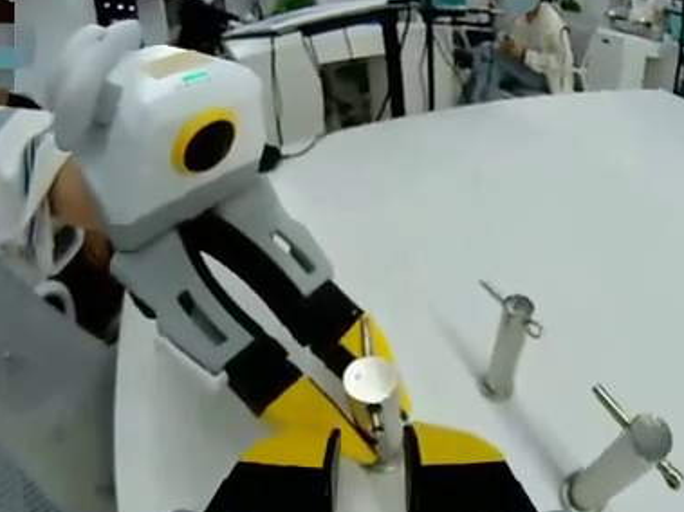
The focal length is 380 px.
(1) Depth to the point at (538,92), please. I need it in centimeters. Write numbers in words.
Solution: One hundred seventy-seven centimetres.
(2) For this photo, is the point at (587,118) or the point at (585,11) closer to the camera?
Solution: The point at (587,118).
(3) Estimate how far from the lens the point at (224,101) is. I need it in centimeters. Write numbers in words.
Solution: Twelve centimetres.
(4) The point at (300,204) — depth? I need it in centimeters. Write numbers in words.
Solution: Thirty-six centimetres.
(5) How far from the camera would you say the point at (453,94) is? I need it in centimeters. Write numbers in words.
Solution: Two hundred four centimetres.
